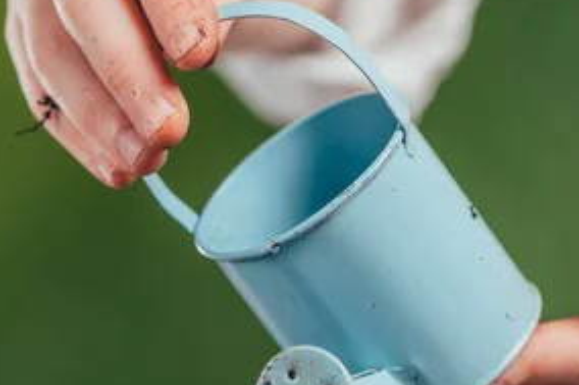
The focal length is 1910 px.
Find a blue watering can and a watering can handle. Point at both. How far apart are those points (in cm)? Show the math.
Blue watering can: at (361, 265), depth ≈ 40.4 cm
Watering can handle: at (319, 31), depth ≈ 40.4 cm
Gap in the image plane ≈ 5.0 cm
Depth gap = 40.4 − 40.4 = 0.0 cm
Straight-line distance = √(gap in the image plane² + depth gap²) = √(5.0² + 0.0²) = 5.0 cm
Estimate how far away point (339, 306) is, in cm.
40.9
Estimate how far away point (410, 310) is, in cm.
40.9
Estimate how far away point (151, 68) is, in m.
0.42
